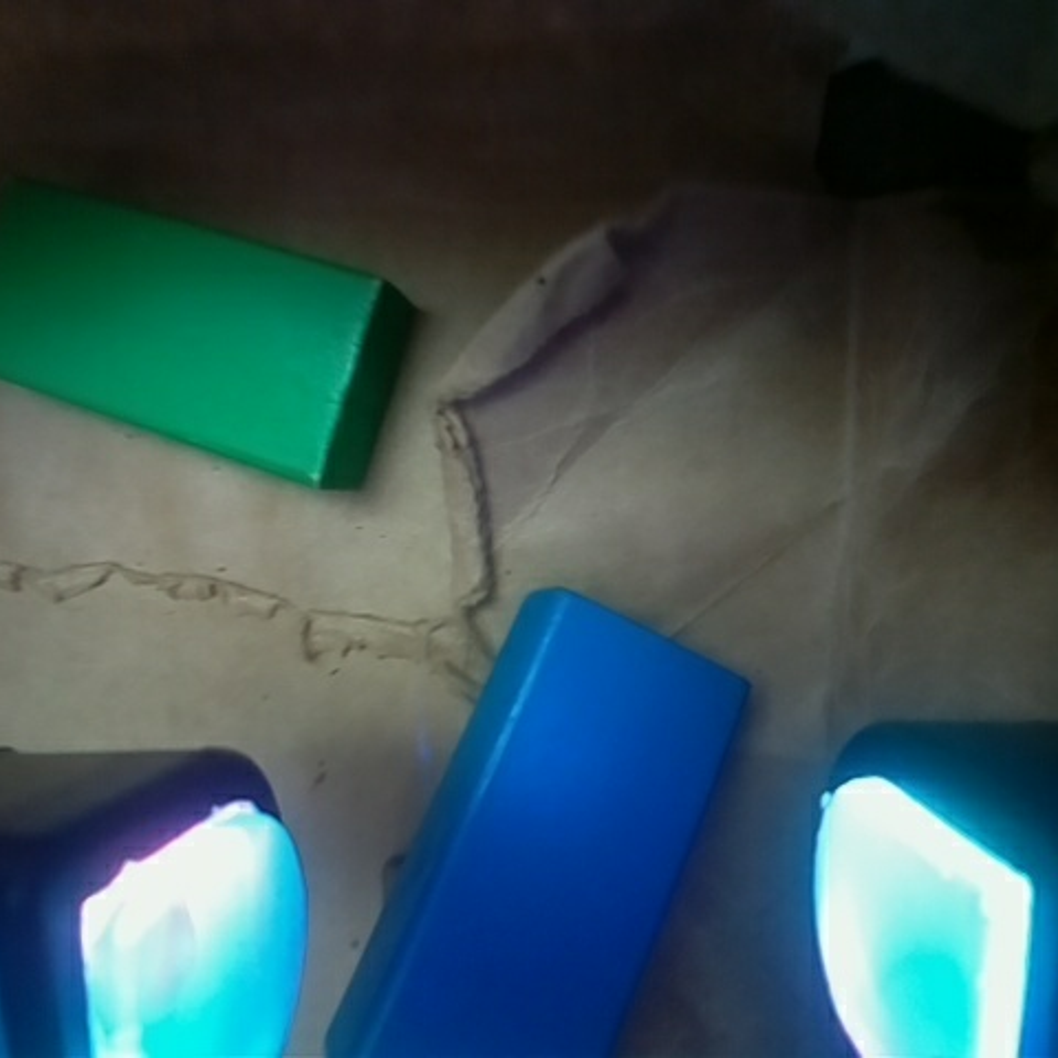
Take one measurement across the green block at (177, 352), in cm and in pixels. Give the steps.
Physical size ≈ 2.9 cm
Edge pixels: (153, 430), (217, 231)
Apparent size = √((217 − 153)² + (430 − 231)²) = 209 px
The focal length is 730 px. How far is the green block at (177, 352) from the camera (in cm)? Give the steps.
Depth = focal length × physical size ÷ apparent size = 730 × 2.9 ÷ 209 = 10.1 cm
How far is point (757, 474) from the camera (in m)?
0.10
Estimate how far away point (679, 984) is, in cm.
10.5
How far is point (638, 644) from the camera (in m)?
0.09
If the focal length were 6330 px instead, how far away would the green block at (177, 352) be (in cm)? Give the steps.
Depth = focal length × physical size ÷ apparent size = 6330 × 2.9 ÷ 209 = 87.8 cm
